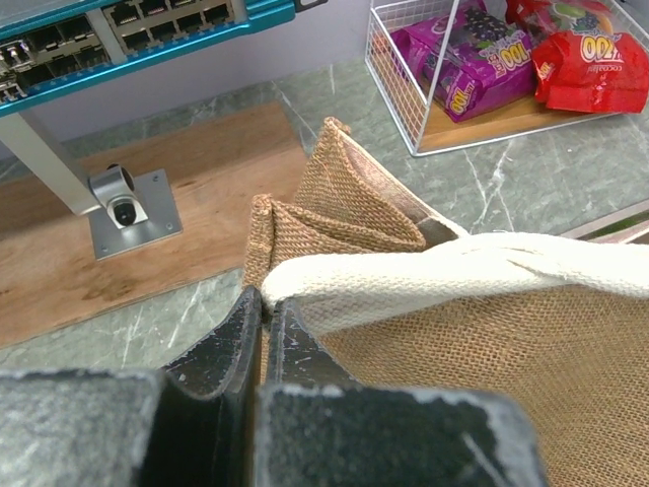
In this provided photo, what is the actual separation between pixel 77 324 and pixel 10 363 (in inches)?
2.95

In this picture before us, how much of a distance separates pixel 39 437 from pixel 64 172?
43.7 cm

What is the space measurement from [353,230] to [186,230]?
353mm

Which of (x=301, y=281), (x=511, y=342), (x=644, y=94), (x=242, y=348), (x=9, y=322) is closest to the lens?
(x=242, y=348)

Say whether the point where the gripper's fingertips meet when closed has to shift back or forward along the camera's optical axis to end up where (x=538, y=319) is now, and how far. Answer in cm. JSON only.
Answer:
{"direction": "forward", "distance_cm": 5.1}

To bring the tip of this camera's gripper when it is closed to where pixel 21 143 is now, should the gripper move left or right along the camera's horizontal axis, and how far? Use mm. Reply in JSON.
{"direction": "left", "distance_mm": 240}

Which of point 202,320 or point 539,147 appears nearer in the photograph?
point 202,320

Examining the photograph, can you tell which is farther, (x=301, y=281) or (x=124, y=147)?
(x=124, y=147)

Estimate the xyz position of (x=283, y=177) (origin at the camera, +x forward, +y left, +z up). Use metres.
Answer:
(0.530, 0.051, 0.080)

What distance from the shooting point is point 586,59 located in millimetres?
523

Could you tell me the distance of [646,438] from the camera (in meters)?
0.24

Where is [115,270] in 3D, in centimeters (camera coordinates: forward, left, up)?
(46.2, 23.0, -2.9)

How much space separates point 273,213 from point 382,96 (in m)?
0.49

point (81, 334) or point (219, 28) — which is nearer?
point (219, 28)

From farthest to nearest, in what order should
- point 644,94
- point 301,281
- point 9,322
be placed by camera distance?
1. point 644,94
2. point 9,322
3. point 301,281

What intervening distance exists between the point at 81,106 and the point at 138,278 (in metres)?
0.26

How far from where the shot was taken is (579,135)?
0.58m

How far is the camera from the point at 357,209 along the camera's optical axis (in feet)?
0.61

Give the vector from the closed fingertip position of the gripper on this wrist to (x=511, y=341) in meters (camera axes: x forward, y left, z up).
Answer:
(0.055, -0.102, -0.026)

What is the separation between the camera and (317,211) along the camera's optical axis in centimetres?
19.6

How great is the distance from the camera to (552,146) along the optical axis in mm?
574

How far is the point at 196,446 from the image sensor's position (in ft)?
0.15

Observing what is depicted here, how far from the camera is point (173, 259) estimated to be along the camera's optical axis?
0.47 meters

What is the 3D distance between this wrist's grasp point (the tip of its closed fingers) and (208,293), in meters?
0.33

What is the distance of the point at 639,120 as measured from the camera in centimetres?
59.9

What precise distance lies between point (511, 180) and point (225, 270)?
14.03 inches

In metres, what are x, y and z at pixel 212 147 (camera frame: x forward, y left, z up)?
(0.553, 0.145, 0.123)
